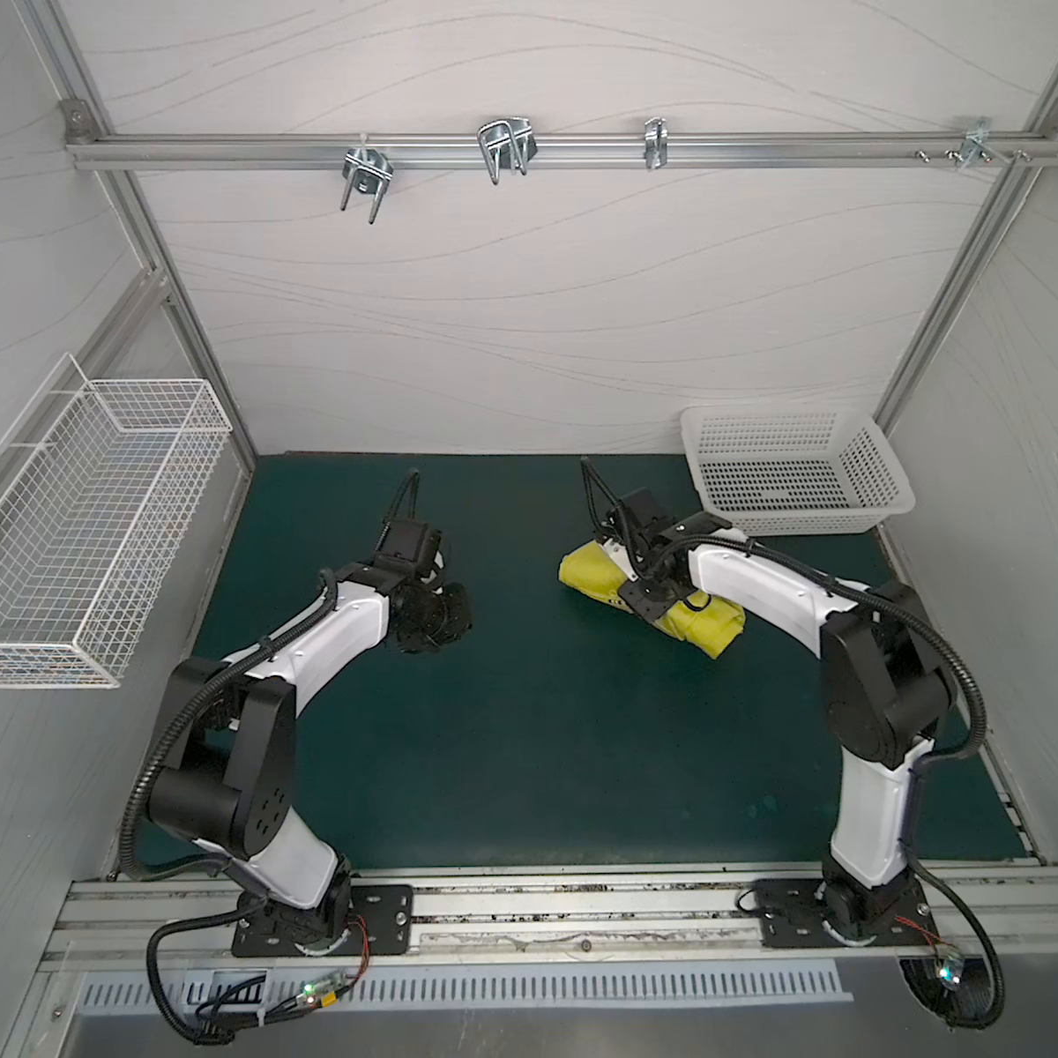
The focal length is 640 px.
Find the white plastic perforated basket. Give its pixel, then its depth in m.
(809, 469), 1.221 m
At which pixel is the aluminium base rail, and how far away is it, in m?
(477, 912), 0.764 m
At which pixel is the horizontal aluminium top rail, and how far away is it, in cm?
(479, 152), 68.5 cm
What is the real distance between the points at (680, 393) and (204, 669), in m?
0.930
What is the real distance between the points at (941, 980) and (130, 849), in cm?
85.0
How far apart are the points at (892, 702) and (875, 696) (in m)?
0.017
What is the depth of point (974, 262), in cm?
93.6
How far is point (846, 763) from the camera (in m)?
0.580
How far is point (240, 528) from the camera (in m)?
1.149
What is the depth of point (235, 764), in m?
0.456
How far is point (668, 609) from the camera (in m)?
0.873
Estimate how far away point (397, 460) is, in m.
1.274
